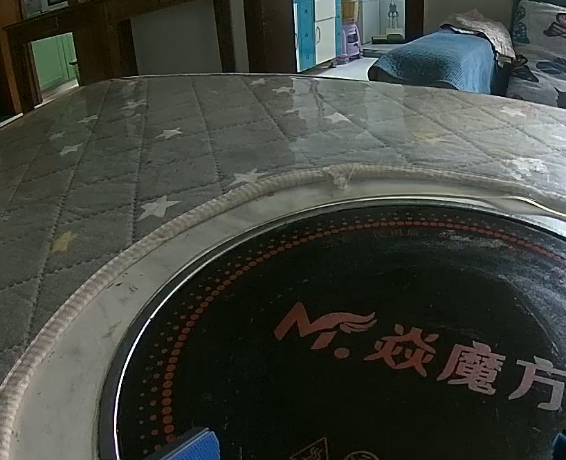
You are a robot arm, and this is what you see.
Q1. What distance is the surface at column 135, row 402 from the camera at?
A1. 18.5 cm

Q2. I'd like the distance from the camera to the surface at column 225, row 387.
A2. 18.6 cm

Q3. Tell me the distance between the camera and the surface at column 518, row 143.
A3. 35.6 cm

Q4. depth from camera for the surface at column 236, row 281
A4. 24.4 cm

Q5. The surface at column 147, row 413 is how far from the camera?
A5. 18.0 cm

